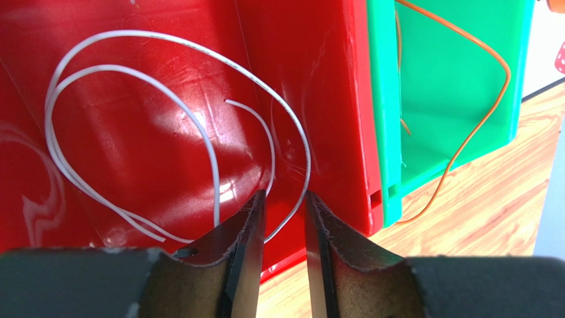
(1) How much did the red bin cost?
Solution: Can't tell from the photo.
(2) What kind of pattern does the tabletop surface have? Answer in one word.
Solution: Woodgrain
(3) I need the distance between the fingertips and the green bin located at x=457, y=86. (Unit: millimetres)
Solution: 137 mm
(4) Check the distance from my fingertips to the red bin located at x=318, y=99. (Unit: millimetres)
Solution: 56 mm
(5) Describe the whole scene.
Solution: A dark two-fingered gripper reaches over a red bin that holds white cables or tubes. Next to it is a green bin with an orange cable hanging over its edge. Both bins rest on a light wooden surface.
